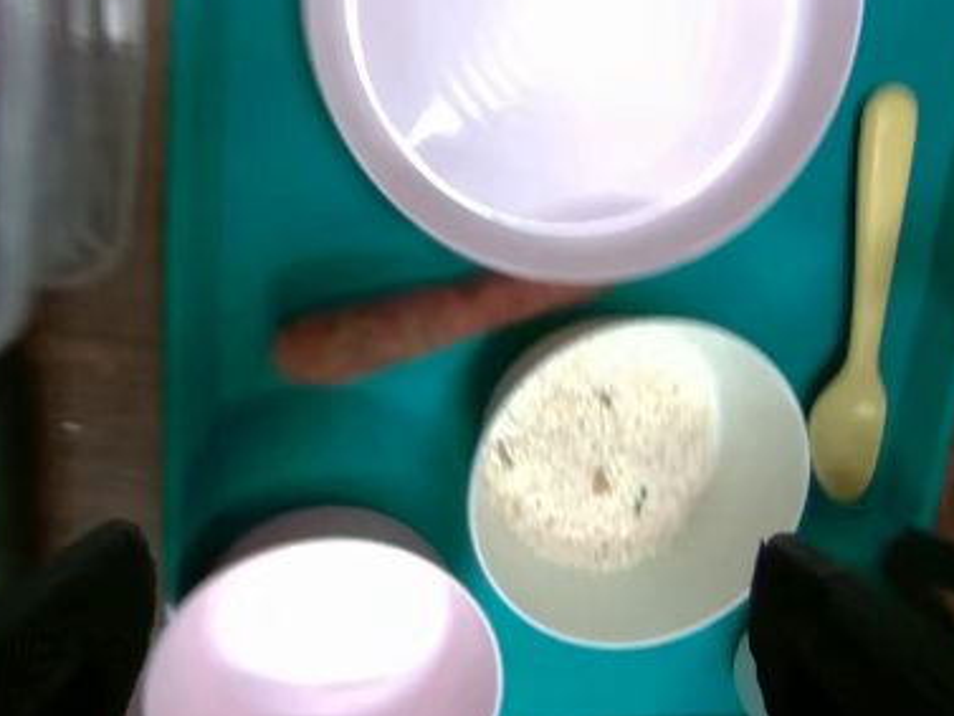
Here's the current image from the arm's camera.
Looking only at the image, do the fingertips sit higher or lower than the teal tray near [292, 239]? lower
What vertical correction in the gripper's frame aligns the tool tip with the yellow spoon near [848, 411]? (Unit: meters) down: 0.117
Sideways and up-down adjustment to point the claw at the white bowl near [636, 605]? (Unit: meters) right: 0.070; down: 0.181
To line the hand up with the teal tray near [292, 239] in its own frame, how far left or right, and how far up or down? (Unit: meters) left: 0.057; down: 0.043
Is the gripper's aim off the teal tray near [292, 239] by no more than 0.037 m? no
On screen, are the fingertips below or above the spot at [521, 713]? above
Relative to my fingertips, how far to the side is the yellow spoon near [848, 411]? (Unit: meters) right: 0.155
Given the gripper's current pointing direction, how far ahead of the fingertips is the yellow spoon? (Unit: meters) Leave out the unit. 0.195
